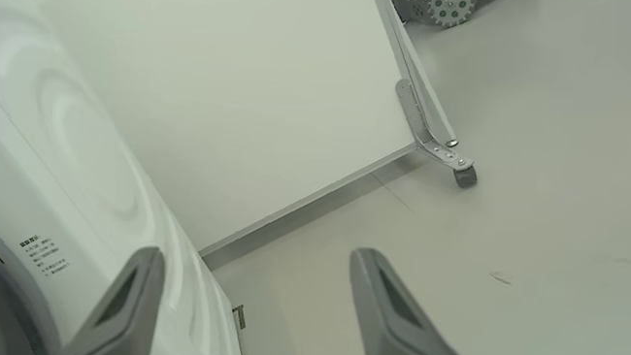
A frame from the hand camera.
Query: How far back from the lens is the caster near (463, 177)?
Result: 1115 mm.
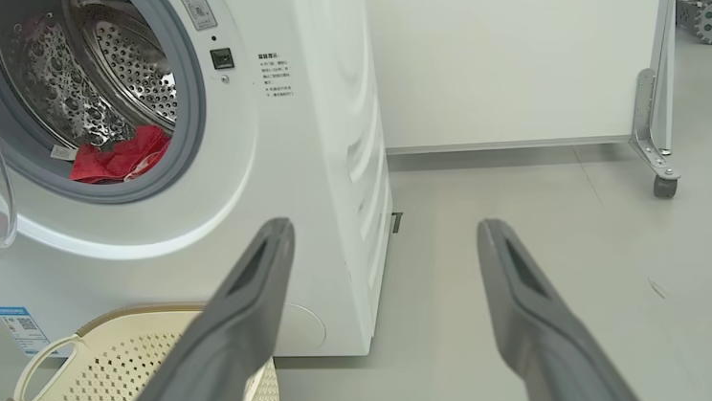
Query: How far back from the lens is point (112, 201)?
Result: 625 mm.
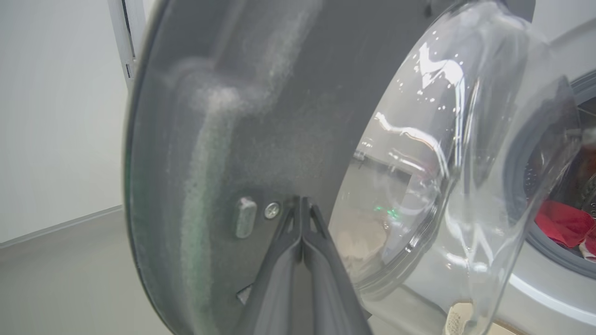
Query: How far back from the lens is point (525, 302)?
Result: 409 mm.
